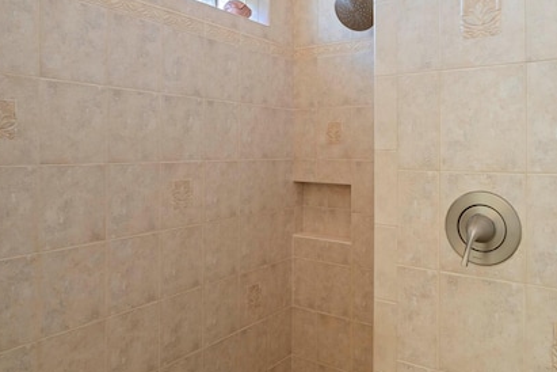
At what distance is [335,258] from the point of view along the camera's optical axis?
7.53 ft

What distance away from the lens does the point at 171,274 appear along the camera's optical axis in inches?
74.1

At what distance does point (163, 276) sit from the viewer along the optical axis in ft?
6.08

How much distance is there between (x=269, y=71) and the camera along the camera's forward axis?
2243mm

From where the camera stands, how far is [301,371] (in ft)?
8.10

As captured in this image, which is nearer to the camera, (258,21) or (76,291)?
(76,291)

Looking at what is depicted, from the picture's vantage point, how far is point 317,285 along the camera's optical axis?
237cm

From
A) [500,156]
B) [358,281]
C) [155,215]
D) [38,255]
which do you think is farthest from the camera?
[358,281]

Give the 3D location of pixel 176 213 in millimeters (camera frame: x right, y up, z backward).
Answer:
(-415, -109, -1878)

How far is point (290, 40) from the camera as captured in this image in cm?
236

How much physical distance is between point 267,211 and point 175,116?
2.39ft

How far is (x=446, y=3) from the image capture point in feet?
3.30

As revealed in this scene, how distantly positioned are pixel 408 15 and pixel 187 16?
43.2 inches

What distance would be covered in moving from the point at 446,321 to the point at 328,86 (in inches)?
58.4

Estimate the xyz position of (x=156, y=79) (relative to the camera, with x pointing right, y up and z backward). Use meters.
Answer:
(-0.48, 0.43, -1.76)

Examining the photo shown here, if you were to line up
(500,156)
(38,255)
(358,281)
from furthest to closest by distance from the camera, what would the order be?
(358,281) → (38,255) → (500,156)

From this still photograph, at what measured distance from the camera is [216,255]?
205 centimetres

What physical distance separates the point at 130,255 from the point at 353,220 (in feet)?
3.47

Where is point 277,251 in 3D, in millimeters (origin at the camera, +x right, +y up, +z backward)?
(2, -346, -2369)

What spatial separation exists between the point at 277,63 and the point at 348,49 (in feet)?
1.29

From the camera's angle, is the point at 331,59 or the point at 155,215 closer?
the point at 155,215

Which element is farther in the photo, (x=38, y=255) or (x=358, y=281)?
(x=358, y=281)

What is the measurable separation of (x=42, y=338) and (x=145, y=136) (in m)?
0.75
